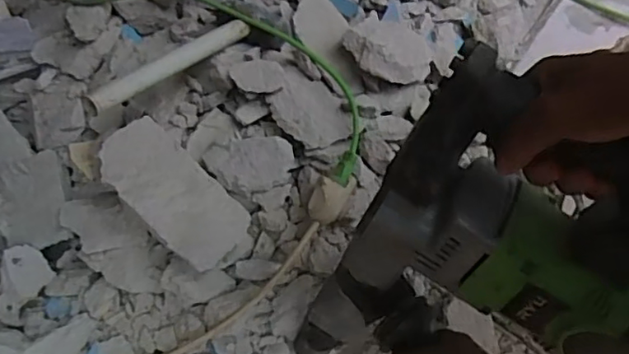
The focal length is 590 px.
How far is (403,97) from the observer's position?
31.35 inches

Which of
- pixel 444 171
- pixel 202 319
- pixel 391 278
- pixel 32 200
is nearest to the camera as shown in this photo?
pixel 444 171

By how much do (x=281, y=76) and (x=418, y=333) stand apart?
15.65 inches

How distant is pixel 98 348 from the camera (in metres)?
0.74

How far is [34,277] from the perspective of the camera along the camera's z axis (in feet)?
2.71

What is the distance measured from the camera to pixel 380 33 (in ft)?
2.58

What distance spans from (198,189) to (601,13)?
65.6 centimetres

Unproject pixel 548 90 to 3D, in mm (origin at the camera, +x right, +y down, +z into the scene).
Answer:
(150, -56, 372)

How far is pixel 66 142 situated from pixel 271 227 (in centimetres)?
31.7

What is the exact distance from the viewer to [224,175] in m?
0.76

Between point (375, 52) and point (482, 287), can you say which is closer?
point (482, 287)

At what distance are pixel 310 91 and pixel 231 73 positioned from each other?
10.6 centimetres

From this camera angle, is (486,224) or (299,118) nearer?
(486,224)

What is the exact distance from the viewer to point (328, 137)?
0.76 metres

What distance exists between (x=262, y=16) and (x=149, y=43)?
196mm

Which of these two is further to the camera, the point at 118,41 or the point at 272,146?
the point at 118,41

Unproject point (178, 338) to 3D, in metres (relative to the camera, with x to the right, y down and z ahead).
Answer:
(-0.170, 0.202, 0.752)

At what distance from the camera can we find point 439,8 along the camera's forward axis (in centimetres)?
87.0

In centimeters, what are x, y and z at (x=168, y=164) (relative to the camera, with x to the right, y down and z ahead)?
(-18.0, -1.6, 74.5)

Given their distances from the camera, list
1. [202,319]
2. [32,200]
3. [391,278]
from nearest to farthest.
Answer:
[391,278], [202,319], [32,200]

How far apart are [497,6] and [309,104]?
1.144 ft

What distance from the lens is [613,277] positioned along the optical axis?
42.5 centimetres

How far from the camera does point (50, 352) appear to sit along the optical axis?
29.66 inches
